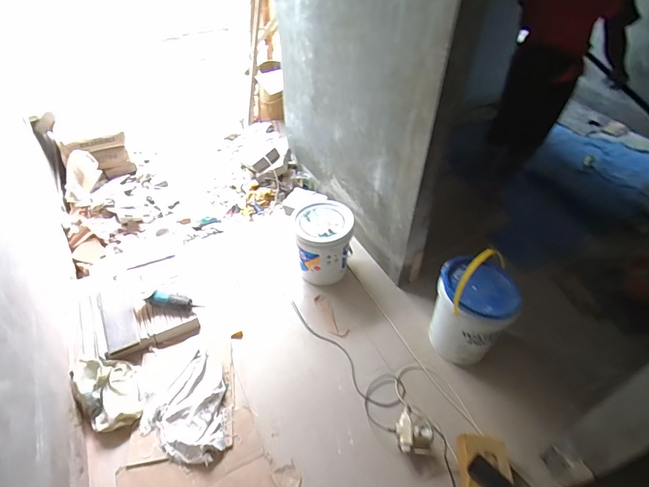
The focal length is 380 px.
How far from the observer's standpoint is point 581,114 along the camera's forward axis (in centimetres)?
235.8

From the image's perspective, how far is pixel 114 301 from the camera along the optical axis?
1.743 meters

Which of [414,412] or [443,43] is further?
[414,412]

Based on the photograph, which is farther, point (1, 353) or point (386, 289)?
point (386, 289)

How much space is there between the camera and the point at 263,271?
2.007 meters

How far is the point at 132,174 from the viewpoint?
2.341 m

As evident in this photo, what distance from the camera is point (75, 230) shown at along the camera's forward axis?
6.740 feet

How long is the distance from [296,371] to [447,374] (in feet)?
2.171

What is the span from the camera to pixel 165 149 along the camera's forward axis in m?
2.481

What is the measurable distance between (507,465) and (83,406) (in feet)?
5.103

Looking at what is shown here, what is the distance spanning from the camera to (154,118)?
256.1cm

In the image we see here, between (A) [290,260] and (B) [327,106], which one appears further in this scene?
(A) [290,260]

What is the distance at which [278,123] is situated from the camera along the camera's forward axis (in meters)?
2.518

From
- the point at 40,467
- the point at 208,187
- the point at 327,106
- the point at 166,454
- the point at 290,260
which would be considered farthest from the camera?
the point at 208,187

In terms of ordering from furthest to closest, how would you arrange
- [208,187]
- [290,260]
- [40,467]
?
1. [208,187]
2. [290,260]
3. [40,467]

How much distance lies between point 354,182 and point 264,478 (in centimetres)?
132.2

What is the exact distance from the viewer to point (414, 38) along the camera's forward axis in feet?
3.928

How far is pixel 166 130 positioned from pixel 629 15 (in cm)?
245.3

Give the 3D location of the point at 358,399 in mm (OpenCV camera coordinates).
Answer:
(137, 626, 1522)

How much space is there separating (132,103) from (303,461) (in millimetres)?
2362

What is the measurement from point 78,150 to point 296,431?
1866mm

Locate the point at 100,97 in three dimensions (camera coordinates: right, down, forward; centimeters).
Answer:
(-139.7, -91.0, 236.8)

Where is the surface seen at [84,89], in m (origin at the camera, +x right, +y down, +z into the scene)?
(-1.423, -0.916, 2.252)
